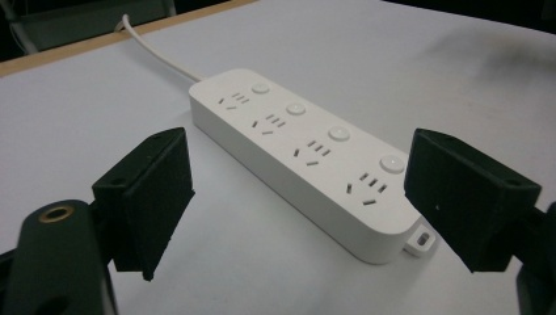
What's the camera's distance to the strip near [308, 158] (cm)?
About 18.6 cm.
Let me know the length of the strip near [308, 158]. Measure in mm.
About 218 mm.
